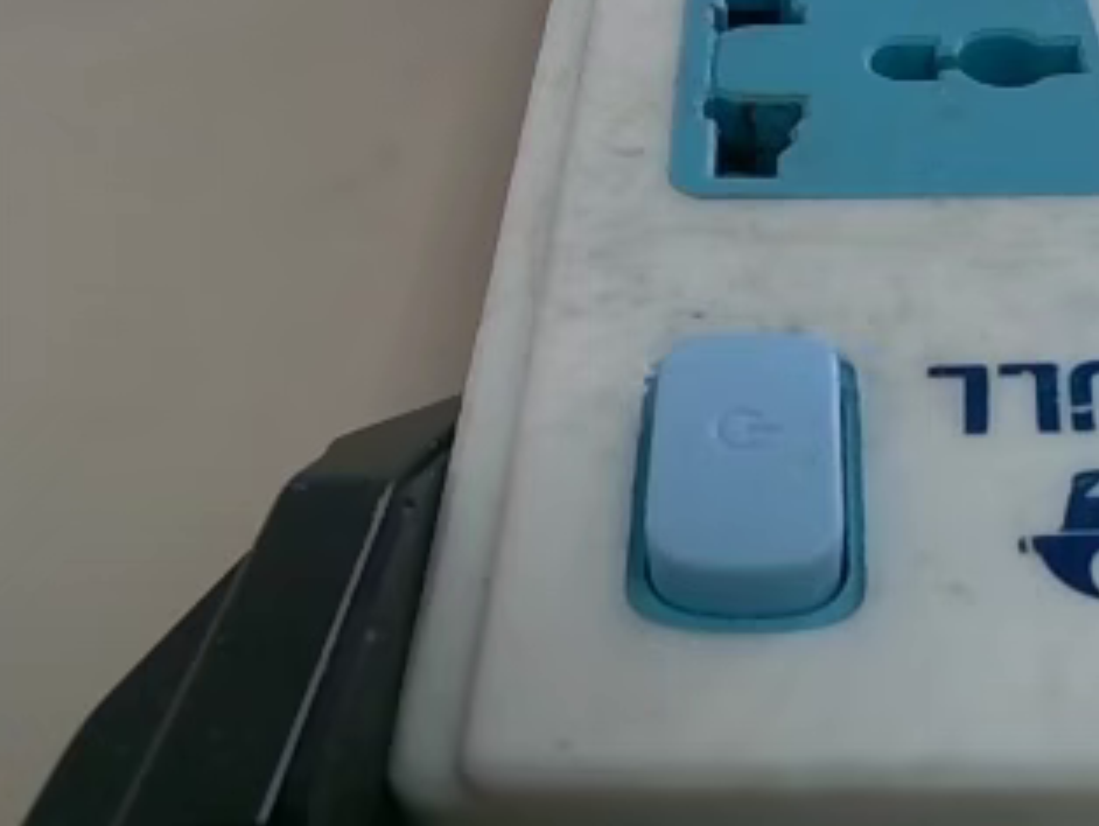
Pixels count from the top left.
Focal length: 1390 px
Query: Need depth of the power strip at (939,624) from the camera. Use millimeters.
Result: Measured from the camera, the power strip at (939,624) is 74 mm away.
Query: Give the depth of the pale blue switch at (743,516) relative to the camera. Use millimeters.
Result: The z-distance from the camera to the pale blue switch at (743,516) is 75 mm.
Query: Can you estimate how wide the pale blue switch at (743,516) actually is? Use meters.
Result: Width-wise, the pale blue switch at (743,516) comes in at 0.011 m.
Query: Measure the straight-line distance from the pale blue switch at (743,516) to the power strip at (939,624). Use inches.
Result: The pale blue switch at (743,516) and the power strip at (939,624) sit about 0.5 in from each other.
